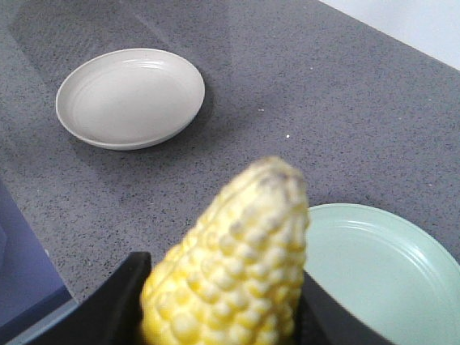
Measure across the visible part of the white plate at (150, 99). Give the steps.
Real span ≈ 19.2 cm
Endpoints: (56, 99), (202, 99)
Span in pixels = 202 − 56 = 146 px
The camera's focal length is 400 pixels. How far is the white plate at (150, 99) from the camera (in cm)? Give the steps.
Distance = focal length × real span / span in pixels = 400 × 19.2 / 146 = 52.6 cm
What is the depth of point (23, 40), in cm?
67.1
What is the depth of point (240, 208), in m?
0.08
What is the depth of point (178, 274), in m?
0.08
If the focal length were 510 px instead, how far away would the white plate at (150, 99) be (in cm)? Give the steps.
Distance = focal length × real span / span in pixels = 510 × 19.2 / 146 = 67.1 cm
